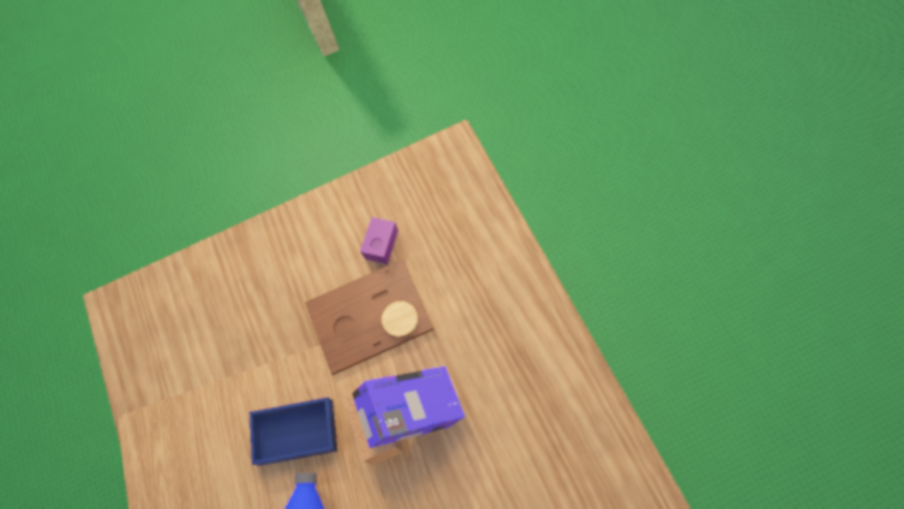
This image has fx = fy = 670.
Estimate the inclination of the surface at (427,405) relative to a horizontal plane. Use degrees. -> 41
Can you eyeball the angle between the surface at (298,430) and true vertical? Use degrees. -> 90
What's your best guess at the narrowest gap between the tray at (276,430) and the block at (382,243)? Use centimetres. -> 22.3
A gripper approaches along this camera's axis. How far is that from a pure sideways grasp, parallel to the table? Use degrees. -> 67
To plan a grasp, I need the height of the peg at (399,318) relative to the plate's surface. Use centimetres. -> 0.9
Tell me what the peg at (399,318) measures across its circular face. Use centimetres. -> 5.3
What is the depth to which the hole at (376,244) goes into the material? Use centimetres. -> 0.3
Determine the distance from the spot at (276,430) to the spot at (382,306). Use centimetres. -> 23.6
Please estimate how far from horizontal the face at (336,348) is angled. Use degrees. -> 0
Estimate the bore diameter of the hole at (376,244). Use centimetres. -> 2.0
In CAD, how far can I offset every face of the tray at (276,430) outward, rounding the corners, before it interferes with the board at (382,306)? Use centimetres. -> 3.7
